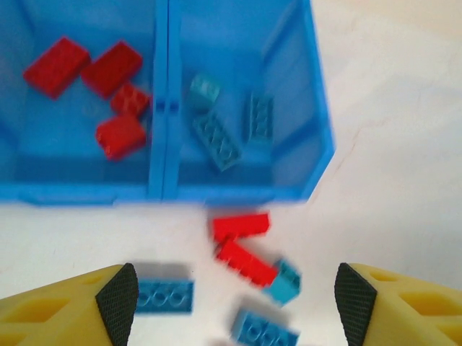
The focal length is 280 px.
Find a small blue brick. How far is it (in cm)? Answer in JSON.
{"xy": [161, 295], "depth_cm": 27.0}
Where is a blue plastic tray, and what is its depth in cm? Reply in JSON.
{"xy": [255, 45], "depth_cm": 38.9}
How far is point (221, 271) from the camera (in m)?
0.312
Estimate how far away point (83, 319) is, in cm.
6.3
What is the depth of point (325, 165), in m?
0.271
